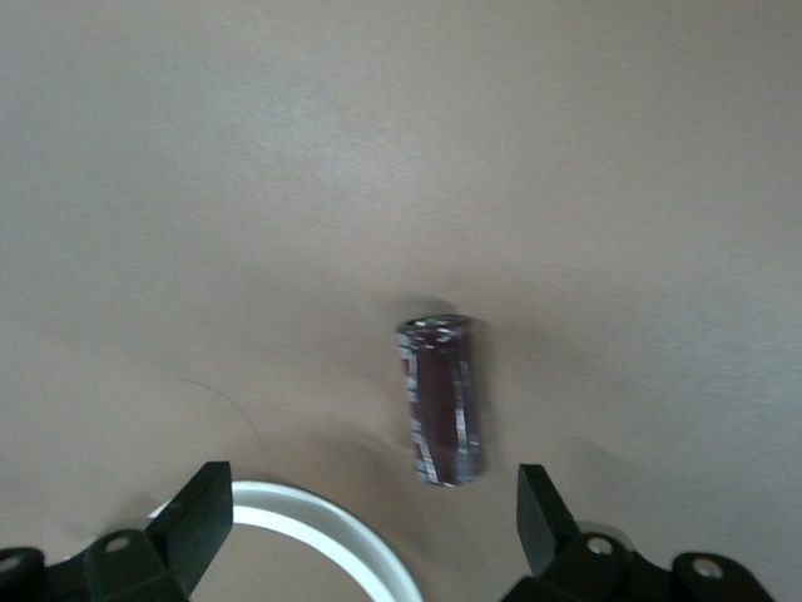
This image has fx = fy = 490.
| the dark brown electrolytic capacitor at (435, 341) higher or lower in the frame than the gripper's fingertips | higher |
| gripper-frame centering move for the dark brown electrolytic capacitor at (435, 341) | right: 2.1 cm, up: 4.8 cm |
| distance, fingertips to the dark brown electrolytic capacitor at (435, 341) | 5.6 cm |
